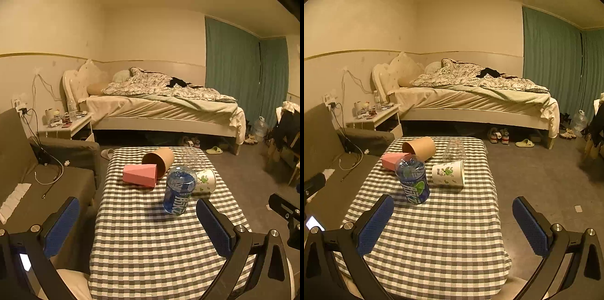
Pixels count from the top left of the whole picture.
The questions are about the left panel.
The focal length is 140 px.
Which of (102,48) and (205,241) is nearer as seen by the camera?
(205,241)

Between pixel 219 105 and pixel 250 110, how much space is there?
2413mm

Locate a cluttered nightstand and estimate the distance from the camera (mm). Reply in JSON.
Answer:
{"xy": [69, 125], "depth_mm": 1013}

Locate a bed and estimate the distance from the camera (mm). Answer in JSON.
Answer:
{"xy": [166, 108], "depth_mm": 1438}

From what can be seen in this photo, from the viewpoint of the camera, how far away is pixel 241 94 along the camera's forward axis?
9.019ft

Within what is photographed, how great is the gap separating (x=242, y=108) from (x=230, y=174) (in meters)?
2.50

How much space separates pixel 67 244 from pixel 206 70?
3.43m

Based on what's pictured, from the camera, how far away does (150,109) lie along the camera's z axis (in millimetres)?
1446

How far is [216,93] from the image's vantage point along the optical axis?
1.88 metres

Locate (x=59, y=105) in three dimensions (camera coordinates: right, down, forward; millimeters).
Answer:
(-970, -499, 1260)

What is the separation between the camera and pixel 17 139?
613 mm

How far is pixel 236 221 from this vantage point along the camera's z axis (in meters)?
0.30

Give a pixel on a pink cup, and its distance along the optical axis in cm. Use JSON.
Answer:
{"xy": [140, 176], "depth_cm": 39.2}

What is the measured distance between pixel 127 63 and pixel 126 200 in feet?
9.50

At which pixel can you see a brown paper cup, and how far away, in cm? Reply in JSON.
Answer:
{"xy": [159, 159], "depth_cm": 43.3}

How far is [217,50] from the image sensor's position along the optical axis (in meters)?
2.32

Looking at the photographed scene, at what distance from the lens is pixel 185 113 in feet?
4.76

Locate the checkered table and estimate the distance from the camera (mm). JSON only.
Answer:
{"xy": [154, 242], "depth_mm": 262}

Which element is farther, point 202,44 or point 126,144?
point 202,44

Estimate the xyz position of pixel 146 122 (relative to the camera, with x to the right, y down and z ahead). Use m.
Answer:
(-0.034, -0.288, 1.493)

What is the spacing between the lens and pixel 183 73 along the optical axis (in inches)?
102.03

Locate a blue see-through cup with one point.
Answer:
(178, 191)

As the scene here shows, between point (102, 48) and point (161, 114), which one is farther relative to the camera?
point (102, 48)
